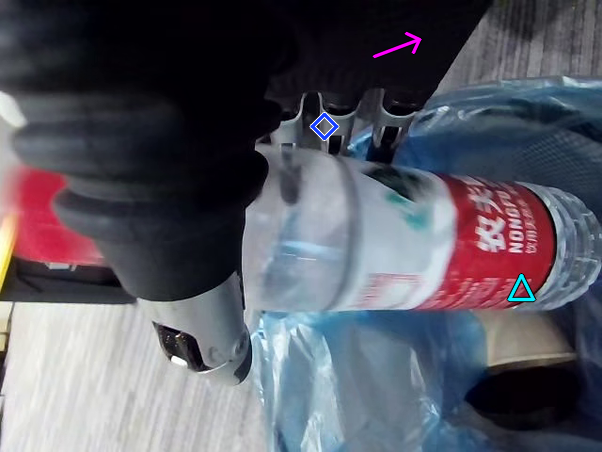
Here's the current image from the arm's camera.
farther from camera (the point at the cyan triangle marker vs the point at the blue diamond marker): point at the blue diamond marker
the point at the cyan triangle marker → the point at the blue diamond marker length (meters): 0.108
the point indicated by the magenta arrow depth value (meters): 0.061
